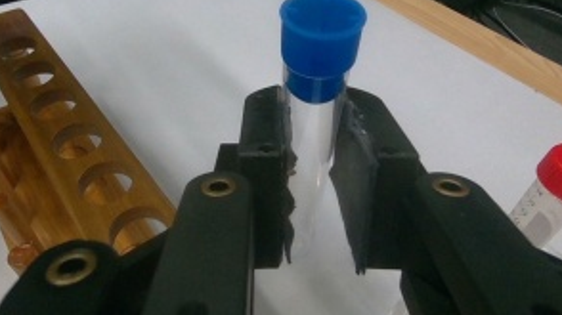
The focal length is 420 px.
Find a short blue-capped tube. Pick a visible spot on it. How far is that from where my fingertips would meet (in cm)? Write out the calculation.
Where the fingertips would meet: pixel (301, 125), depth ≈ 11.2 cm
Short blue-capped tube: pixel (324, 16), depth ≈ 6.6 cm
Forward = object depth - fingertip depth = 6.6 - 11.2 = -4.6 cm
Right of the fingertips ≈ 0.0 cm
Down from the fingertips ≈ -2.0 cm
Total distance = sqrt(forward^2 + right^2 + down^2) = sqrt((-4.6)^2 + 0.0^2 + (-2.0)^2) = 5.0 cm
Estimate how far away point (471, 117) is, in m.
0.345
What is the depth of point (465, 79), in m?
0.382
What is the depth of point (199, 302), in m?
0.048
